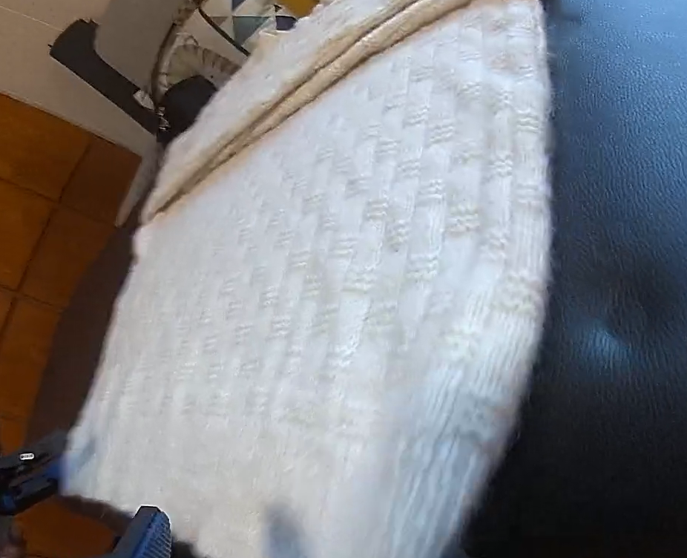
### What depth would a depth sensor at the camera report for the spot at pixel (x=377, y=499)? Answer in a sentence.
The distance between the camera and the spot at pixel (x=377, y=499) comes out to 128 mm.

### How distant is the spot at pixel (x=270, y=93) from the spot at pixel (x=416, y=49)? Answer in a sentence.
Between the spot at pixel (x=416, y=49) and the spot at pixel (x=270, y=93), the distance is 147 mm.

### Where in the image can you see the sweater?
(x=355, y=286)

